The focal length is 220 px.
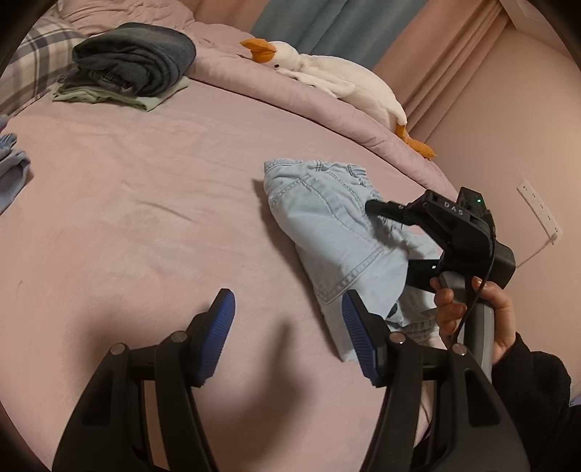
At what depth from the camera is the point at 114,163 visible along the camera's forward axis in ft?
0.531

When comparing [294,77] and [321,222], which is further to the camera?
[294,77]

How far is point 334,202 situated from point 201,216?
0.383ft

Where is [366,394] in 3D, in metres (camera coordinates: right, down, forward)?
(0.062, 0.130, 0.141)

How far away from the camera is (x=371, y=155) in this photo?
575 mm

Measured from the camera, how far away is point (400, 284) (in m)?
0.175

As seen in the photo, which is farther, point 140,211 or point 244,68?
point 244,68

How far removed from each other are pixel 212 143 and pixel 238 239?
0.513 feet

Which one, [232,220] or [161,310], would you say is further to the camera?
[232,220]

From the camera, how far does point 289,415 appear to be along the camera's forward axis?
0.110 m

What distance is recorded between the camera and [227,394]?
0.342 ft

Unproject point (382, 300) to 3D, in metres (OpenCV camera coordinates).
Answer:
(0.073, 0.051, 0.162)

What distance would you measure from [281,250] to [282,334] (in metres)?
0.078

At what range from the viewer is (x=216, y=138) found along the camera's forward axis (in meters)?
0.273

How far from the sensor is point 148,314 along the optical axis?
0.112 meters

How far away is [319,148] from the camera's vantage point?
417 millimetres

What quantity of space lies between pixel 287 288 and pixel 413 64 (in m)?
1.635

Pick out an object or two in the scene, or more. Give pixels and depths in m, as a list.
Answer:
- pink bedsheet [145, 217]: 0.151 m
